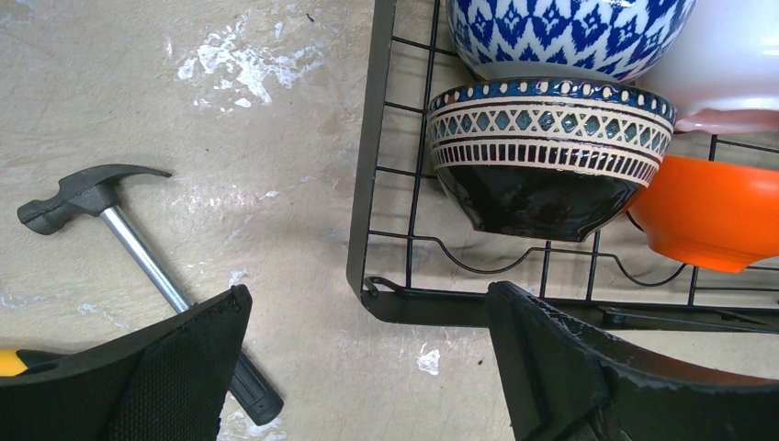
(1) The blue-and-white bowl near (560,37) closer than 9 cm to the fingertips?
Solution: No.
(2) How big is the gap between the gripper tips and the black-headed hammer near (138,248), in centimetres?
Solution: Around 14 cm, I'd say.
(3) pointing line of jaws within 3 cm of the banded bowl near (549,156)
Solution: No.
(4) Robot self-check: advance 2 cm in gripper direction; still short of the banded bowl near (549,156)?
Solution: Yes.
